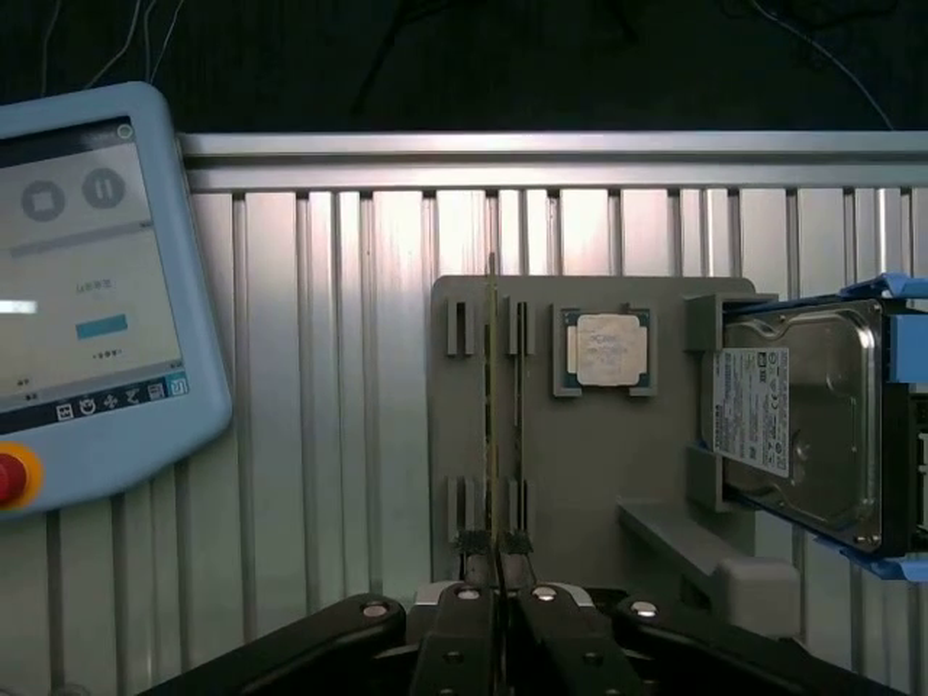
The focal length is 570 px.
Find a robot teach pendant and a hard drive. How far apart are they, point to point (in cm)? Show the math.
Robot teach pendant: at (86, 277), depth ≈ 32.2 cm
Hard drive: at (796, 421), depth ≈ 26.0 cm
Gap across the image ≈ 37.5 cm
Depth gap = 32.2 − 26.0 = 6.2 cm
Straight-line distance = √(gap across the image² + depth gap²) = √(37.5² + 6.2²) = 38.0 cm
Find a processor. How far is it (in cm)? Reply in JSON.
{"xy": [606, 351], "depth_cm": 34.6}
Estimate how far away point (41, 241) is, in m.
0.32
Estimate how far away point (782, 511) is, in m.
0.28
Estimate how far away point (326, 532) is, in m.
0.36
